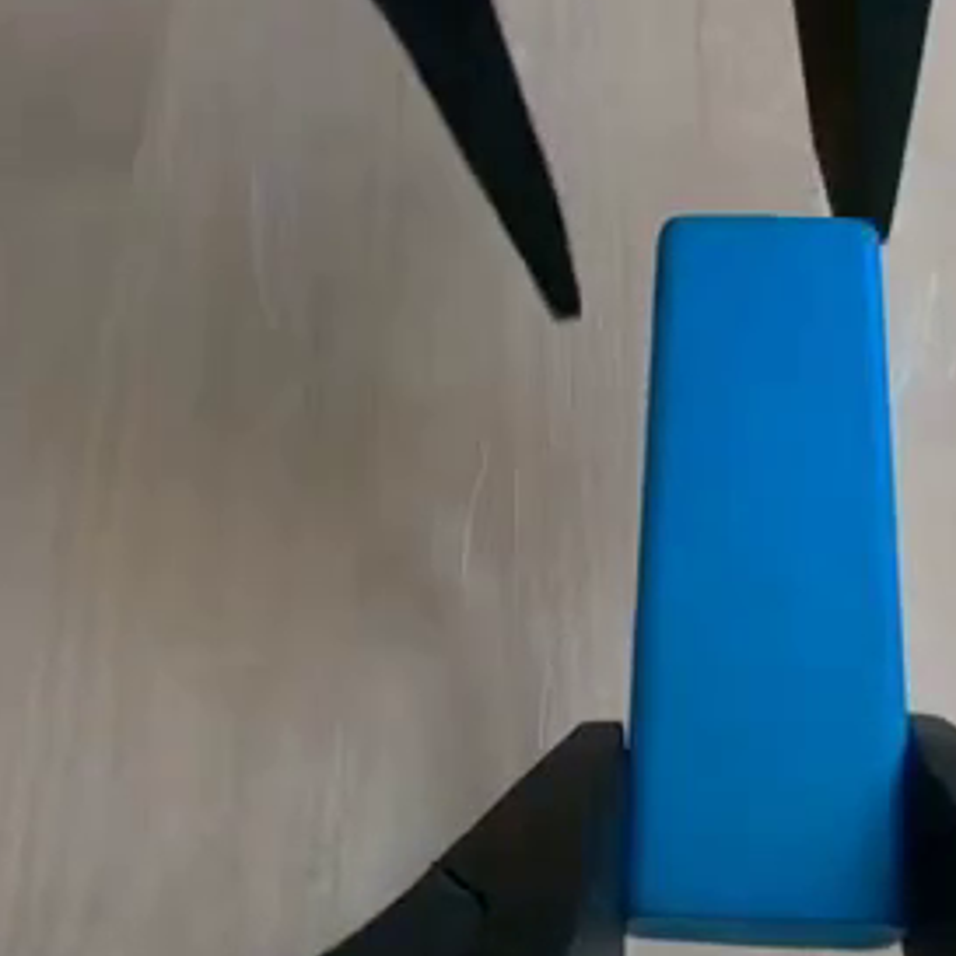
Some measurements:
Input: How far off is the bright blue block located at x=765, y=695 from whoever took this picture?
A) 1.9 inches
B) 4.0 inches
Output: B)
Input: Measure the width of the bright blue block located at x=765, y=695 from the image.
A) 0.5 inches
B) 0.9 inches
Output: B)
